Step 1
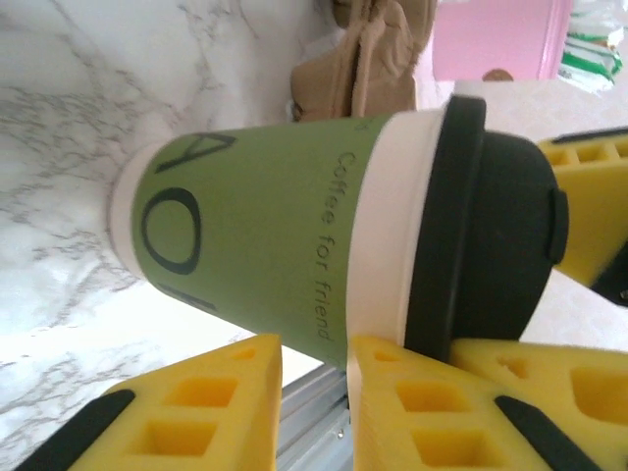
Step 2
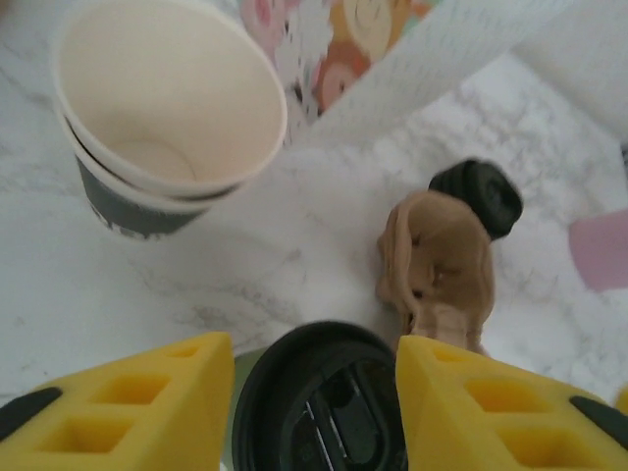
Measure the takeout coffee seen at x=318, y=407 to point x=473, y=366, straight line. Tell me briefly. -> 3.4 in or so.
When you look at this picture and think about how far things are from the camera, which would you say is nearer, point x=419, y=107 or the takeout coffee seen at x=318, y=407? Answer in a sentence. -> The takeout coffee seen at x=318, y=407 is nearer.
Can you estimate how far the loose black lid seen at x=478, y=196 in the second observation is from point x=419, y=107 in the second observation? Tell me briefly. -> Looks like 4.3 in.
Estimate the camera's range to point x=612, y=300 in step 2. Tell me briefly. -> Roughly 21.6 in.
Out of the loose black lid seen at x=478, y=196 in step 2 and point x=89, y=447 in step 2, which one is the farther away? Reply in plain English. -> The loose black lid seen at x=478, y=196 in step 2, by depth.
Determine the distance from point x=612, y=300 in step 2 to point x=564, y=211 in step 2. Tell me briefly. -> Straight line: 5.8 in.
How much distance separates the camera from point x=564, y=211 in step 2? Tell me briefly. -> Approximately 21.4 in.
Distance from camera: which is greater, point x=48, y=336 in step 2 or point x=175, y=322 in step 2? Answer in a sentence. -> Point x=175, y=322 in step 2 is further.
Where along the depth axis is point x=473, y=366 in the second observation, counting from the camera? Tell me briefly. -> Close to 2.9 in.
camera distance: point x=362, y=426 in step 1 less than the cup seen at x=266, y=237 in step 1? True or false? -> True.
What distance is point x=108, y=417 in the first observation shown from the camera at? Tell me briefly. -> About 2.2 in.
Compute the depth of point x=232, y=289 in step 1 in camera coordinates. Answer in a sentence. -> The camera is 4.4 in from point x=232, y=289 in step 1.
